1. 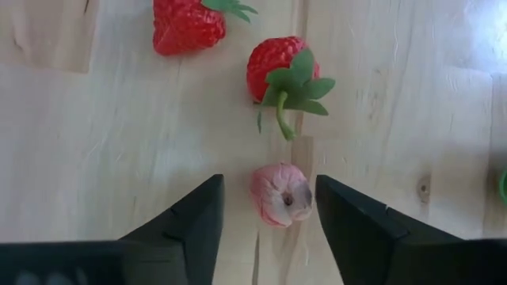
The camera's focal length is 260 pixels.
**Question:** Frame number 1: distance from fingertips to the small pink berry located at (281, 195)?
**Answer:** 0.8 centimetres

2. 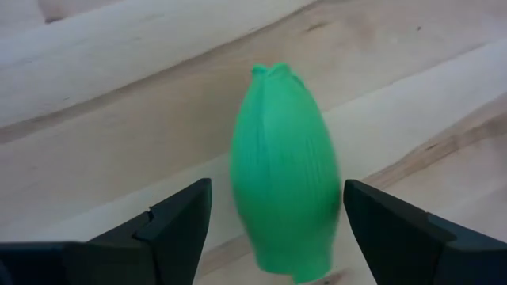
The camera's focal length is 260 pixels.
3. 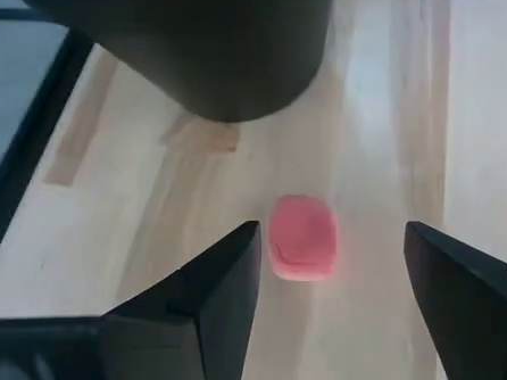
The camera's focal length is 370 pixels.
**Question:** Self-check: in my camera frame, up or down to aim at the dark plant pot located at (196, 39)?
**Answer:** up

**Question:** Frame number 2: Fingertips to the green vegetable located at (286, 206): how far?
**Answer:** 0.8 centimetres

